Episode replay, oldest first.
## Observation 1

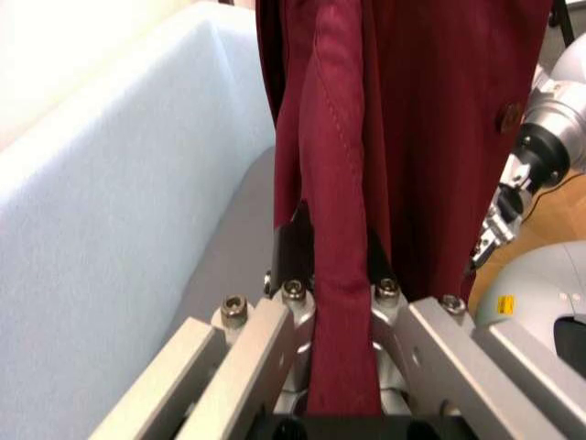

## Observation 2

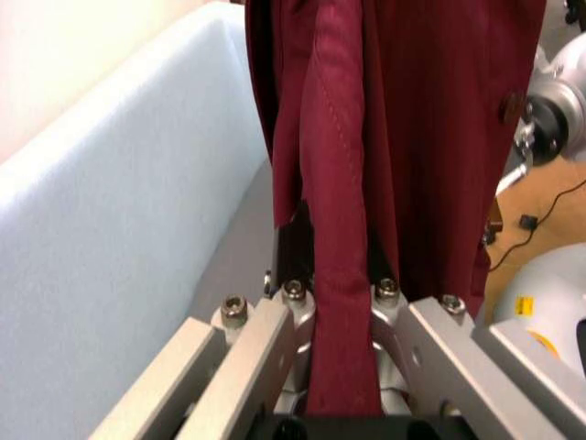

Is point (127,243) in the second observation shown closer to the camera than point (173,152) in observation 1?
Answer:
yes
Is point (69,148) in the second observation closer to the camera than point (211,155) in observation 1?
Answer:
yes
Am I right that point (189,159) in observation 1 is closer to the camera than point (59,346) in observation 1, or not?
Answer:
no
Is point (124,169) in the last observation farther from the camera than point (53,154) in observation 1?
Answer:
yes
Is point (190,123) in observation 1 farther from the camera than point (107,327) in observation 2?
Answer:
yes
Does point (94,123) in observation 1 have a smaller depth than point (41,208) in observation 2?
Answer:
no
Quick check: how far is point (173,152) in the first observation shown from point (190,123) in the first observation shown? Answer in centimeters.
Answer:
8.5 cm
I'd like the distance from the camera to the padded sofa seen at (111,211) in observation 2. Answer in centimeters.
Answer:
55.8 cm
